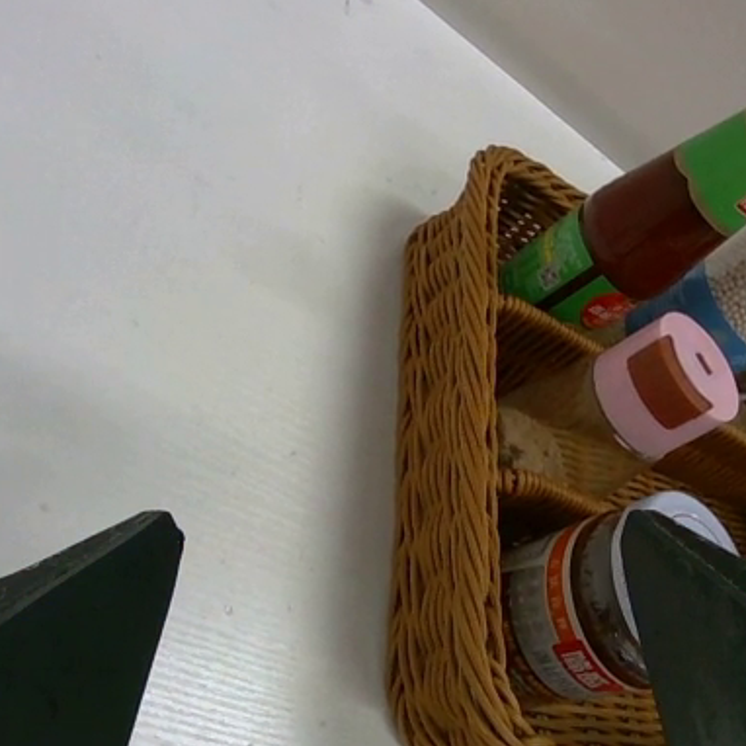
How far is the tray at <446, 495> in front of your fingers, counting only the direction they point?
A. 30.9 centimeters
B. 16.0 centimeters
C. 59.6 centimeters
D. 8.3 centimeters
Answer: D.
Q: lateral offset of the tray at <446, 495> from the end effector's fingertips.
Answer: right: 1.4 centimeters
